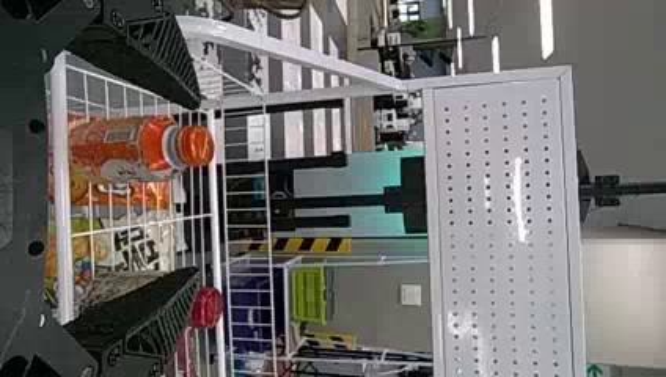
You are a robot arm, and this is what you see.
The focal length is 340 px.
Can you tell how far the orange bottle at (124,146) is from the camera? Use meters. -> 0.31 metres
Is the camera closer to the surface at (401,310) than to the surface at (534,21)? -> Yes
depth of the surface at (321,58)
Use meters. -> 0.39 metres
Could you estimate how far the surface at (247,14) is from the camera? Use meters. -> 2.56 metres
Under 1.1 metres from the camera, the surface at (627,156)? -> No
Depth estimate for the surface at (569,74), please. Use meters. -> 0.45 metres
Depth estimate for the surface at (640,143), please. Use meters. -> 2.26 metres
